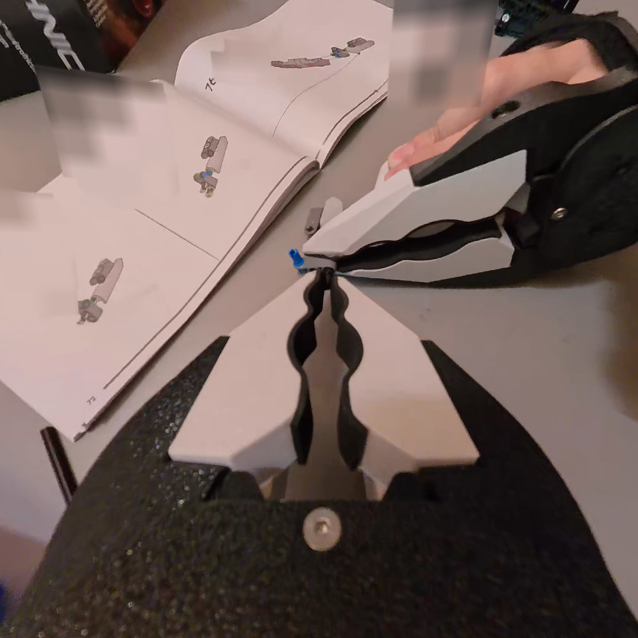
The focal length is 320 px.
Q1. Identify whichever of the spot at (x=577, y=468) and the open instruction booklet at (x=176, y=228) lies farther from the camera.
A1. open instruction booklet at (x=176, y=228)

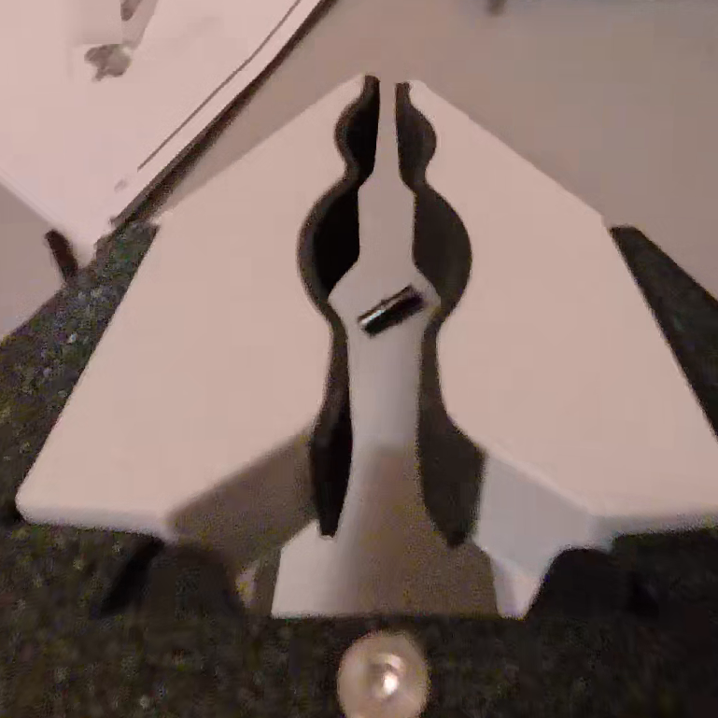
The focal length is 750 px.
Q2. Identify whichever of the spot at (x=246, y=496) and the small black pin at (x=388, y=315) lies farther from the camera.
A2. small black pin at (x=388, y=315)

